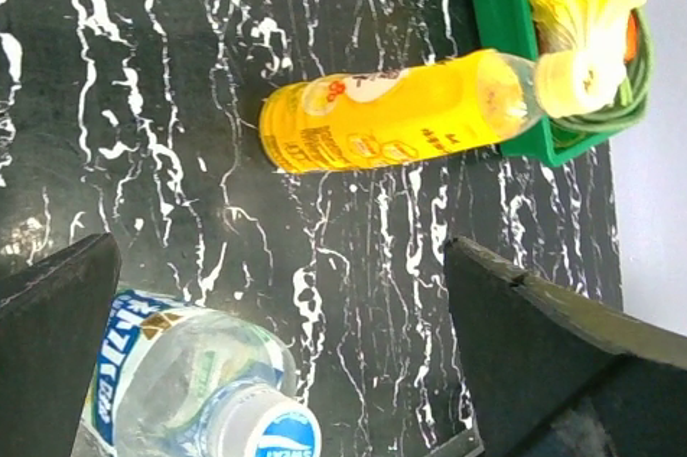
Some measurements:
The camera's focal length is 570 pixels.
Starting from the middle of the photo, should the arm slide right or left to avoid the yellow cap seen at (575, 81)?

left

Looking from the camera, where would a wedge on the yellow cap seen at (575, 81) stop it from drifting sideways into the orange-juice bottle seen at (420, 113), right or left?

left

